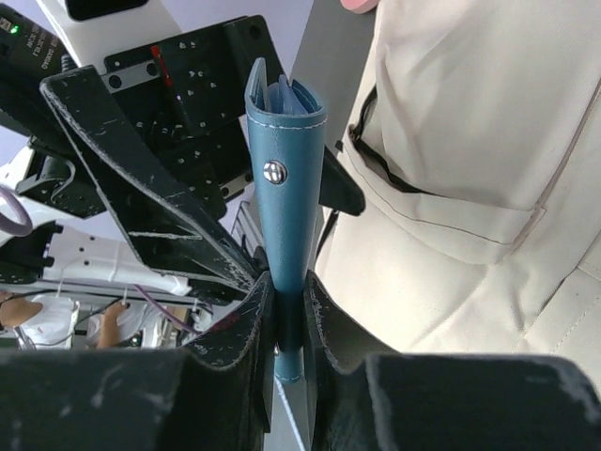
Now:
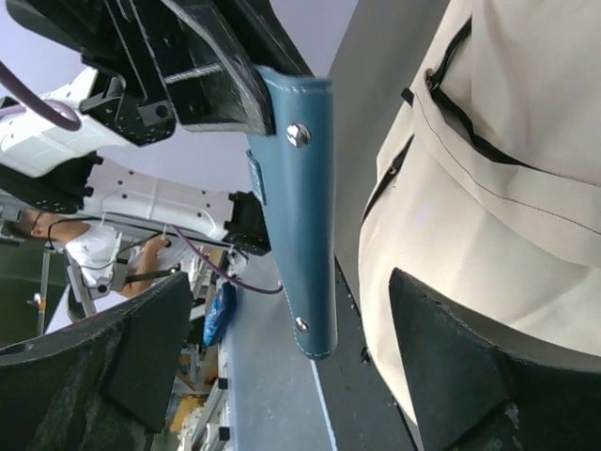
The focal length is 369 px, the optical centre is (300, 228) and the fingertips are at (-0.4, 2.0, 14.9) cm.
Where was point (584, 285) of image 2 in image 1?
[486, 280]
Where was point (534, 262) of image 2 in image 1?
[448, 269]
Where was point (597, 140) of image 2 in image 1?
[469, 169]
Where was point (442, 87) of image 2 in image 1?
[363, 138]
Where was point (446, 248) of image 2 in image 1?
[382, 269]
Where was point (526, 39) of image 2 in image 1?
[413, 100]
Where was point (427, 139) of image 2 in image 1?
[356, 180]
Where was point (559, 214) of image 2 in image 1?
[455, 227]
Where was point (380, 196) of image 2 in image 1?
[328, 235]
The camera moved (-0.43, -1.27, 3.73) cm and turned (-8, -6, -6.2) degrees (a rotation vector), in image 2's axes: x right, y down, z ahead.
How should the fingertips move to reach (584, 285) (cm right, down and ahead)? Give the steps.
In image 1: (486, 280)
Lens distortion: small
With the camera's turn undone = (486, 280) rotated by (8, 6, 6.2) degrees = (530, 253)
Parallax in x = 530 - 584 = -54 px
Pixels from centre = 530 - 300 = 230 px
Depth = (focal length · move right - pixels from centre · move ahead) / parallax = (369 · (-0.43) - 230 · 3.73) / (-54) = (-158.67 - 857.9) / (-54) = -1016.57 / (-54) = 18.8 cm
Right of the camera ≈ 14.7 cm
Down from the camera ≈ 2.9 cm
From the fingertips = (right, down, depth) - fingertips = (14.7, 2.9, 18.8) - (-0.4, 2.0, 14.9) = (15.1, 0.9, 3.9) cm
Between the fingers? no
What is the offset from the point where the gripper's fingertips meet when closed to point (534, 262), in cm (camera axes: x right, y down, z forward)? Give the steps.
In image 1: (448, 269)
Lens distortion: small
With the camera's turn undone = (448, 269) rotated by (8, 6, 6.2) degrees = (491, 237)
Parallax in x = 491 - 534 = -43 px
Pixels from centre = 491 - 300 = 191 px
Depth = (focal length · move right - pixels from centre · move ahead) / parallax = (369 · (-0.43) - 191 · 3.73) / (-43) = (-158.67 - 712.43) / (-43) = -871.1 / (-43) = 20.3 cm
Right of the camera ≈ 13.1 cm
Down from the camera ≈ 1.9 cm
From the fingertips = (right, down, depth) - fingertips = (13.1, 1.9, 20.3) - (-0.4, 2.0, 14.9) = (13.5, -0.1, 5.4) cm
Between the fingers? no
